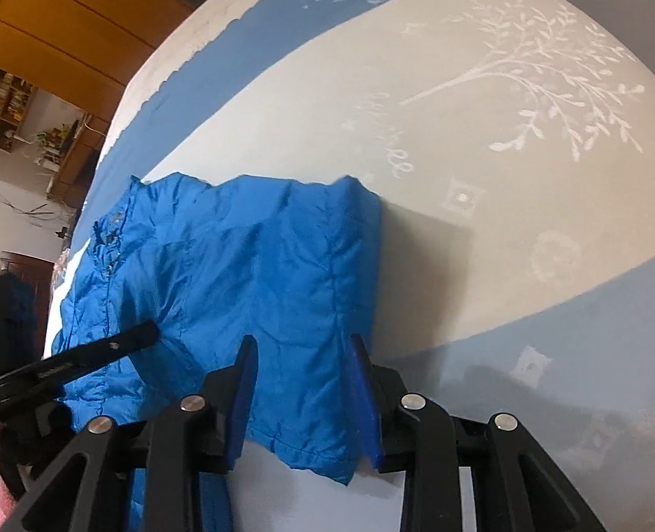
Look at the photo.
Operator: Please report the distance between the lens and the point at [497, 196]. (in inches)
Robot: 6.6 inches.
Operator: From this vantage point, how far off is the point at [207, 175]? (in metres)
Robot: 0.334 metres.
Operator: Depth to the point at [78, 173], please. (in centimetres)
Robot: 200.7 centimetres.
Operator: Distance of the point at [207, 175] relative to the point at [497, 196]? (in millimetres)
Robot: 298 millimetres.
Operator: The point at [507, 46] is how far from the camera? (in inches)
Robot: 7.1 inches.
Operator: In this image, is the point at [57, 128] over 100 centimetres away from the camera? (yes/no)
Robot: Yes.
